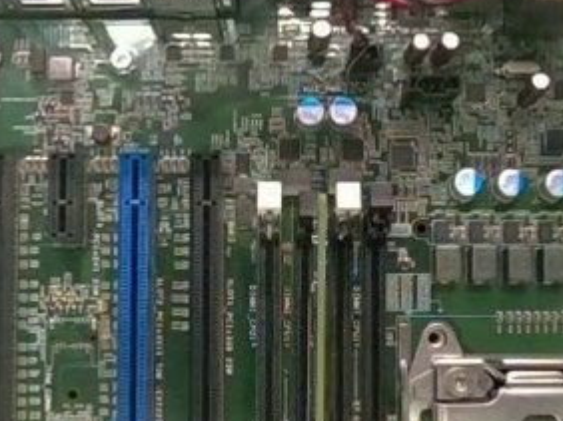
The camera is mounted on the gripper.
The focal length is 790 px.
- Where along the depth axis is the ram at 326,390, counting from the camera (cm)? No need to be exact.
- Roughly 22 cm.
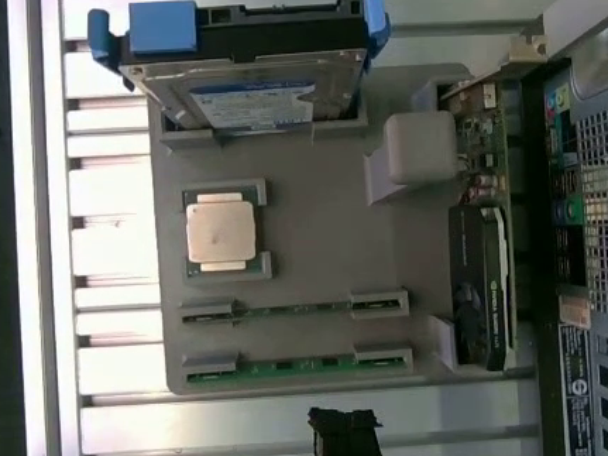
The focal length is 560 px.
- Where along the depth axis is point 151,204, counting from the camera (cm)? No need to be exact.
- Roughly 38 cm.
